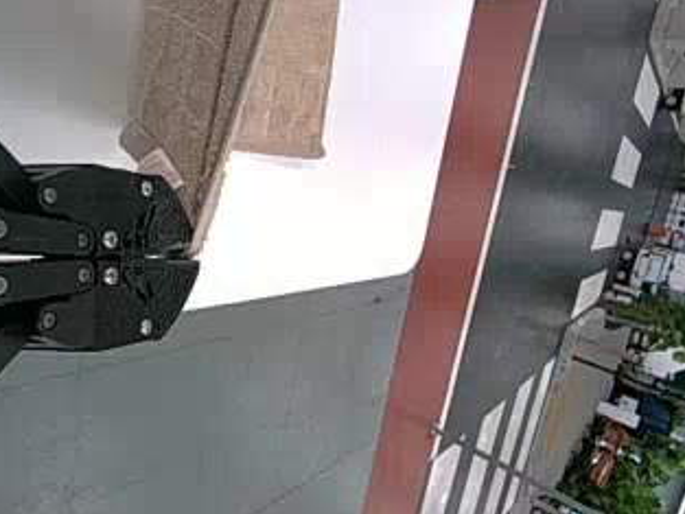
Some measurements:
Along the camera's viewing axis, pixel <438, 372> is 3.07 m out.
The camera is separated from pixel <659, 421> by 11.22 m.
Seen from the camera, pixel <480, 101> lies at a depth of 2.49 m.
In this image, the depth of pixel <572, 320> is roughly 6.43 m.
